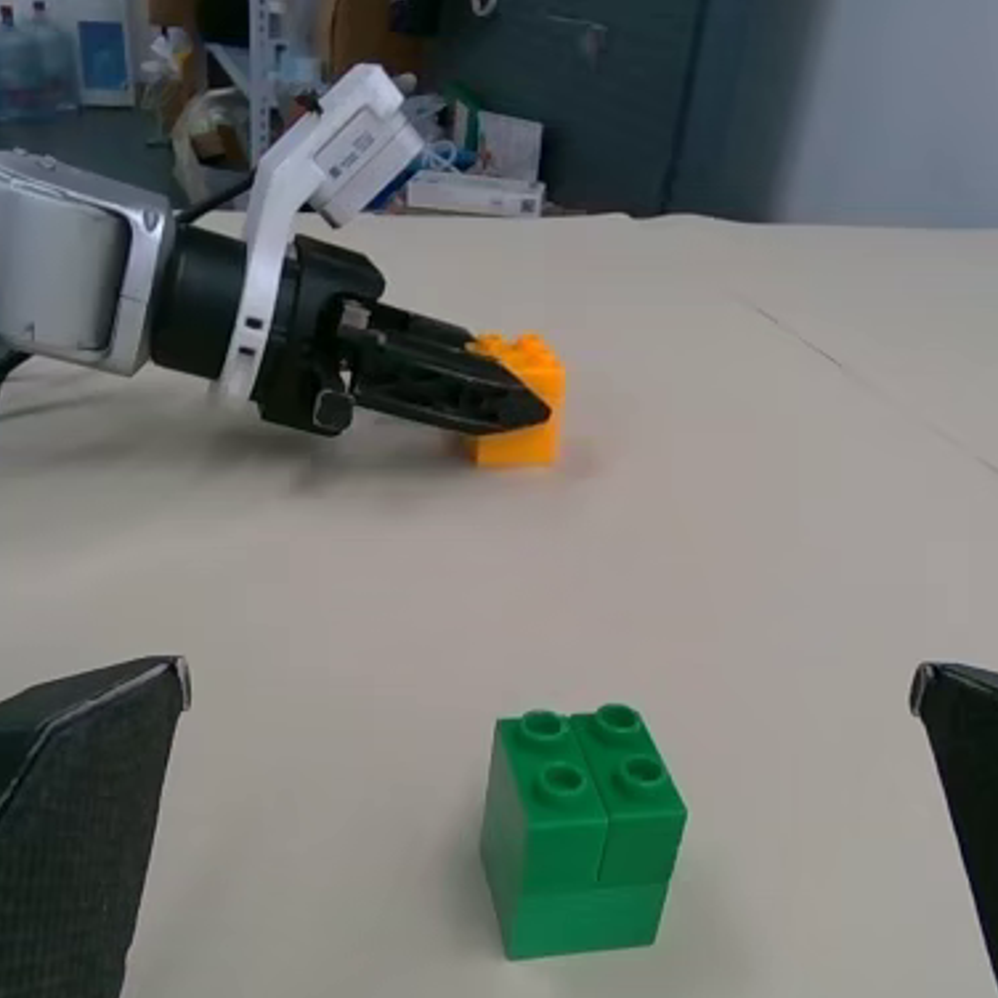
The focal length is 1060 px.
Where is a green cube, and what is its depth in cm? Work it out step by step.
Position in the image: (635, 784)
Opposite edges: (619, 703), (648, 884)
Apparent size = sqrt((648 - 619)**2 + (884 - 703)**2) = 183 px
Physical size ~ 3.7 cm
Depth = focal length * physical size / apparent size = 1060 * 3.7 / 183 = 21.4 cm
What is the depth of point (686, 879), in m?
0.233
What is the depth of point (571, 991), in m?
0.206
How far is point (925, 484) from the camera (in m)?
0.424
